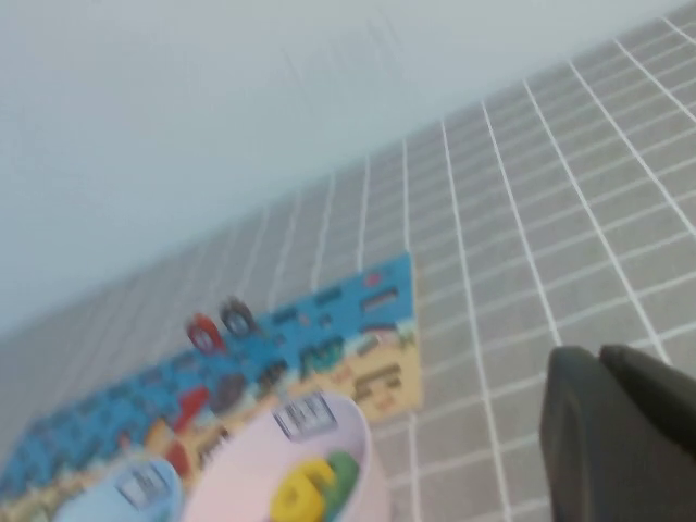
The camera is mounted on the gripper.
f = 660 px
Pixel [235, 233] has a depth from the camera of 82.1 centimeters.
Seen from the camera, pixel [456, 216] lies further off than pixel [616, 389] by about 47.1 centimeters.
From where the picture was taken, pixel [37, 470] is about 58.3 centimeters away.
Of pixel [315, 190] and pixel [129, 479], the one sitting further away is pixel [315, 190].
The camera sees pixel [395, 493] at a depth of 36.2 centimeters.
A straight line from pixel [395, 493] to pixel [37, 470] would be 37.3 centimeters long.
